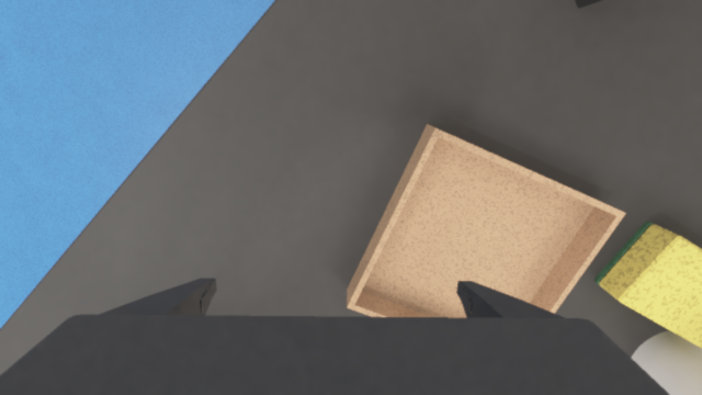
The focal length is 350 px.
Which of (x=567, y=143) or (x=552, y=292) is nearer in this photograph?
(x=567, y=143)

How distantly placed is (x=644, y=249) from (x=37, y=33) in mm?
1454

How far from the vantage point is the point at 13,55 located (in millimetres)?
1025

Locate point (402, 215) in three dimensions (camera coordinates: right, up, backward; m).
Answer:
(0.044, -0.016, -0.303)

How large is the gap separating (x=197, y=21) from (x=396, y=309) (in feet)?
3.384

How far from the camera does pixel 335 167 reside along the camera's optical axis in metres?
0.292

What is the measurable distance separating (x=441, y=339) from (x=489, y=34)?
25.4 centimetres

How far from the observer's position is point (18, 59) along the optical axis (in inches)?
40.49

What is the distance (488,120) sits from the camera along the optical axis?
11.05 inches

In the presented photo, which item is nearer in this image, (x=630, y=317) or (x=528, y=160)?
(x=528, y=160)

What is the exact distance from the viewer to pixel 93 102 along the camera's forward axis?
3.501 feet

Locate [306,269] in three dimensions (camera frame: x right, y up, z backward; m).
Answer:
(-0.041, -0.066, -0.322)

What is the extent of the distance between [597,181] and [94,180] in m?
1.351

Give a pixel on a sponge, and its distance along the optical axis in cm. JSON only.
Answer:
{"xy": [659, 280], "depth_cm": 28.8}

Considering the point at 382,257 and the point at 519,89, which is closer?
the point at 519,89

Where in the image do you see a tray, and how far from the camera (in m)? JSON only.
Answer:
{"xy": [475, 234], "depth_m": 0.308}

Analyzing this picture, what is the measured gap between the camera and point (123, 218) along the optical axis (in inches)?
12.02

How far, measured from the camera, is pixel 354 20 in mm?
258

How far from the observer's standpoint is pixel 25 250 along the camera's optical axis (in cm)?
122.0
